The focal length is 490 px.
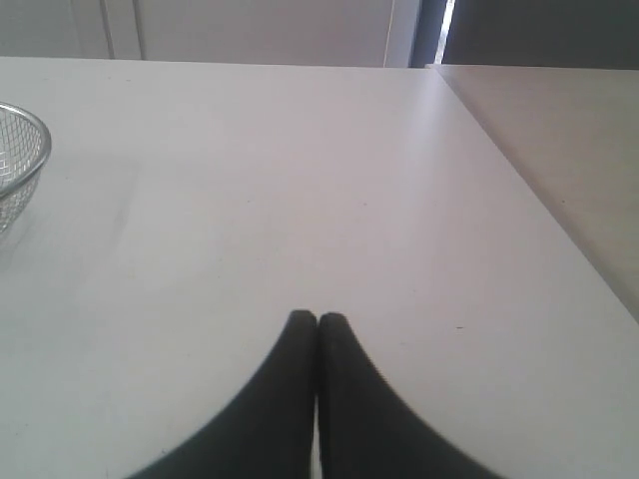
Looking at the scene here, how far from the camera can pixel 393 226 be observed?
1.360 ft

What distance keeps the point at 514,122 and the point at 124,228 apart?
0.463 meters

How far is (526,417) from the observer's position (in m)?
0.275

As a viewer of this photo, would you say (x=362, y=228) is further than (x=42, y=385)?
Yes

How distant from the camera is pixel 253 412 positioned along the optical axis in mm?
74

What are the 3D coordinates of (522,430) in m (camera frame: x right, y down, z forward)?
(0.111, 0.116, 0.269)

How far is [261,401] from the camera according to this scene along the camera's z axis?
0.077 metres

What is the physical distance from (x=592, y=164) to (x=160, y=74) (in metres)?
0.537

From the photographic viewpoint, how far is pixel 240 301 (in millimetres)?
340

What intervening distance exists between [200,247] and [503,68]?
58.7cm

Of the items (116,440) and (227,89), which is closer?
(116,440)

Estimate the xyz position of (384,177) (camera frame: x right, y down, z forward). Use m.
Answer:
(0.065, -0.039, 0.477)

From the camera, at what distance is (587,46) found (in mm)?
843

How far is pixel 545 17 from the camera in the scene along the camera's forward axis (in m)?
0.828

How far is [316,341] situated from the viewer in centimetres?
10.3

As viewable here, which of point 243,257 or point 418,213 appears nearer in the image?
point 243,257

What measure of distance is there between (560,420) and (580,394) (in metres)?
0.024
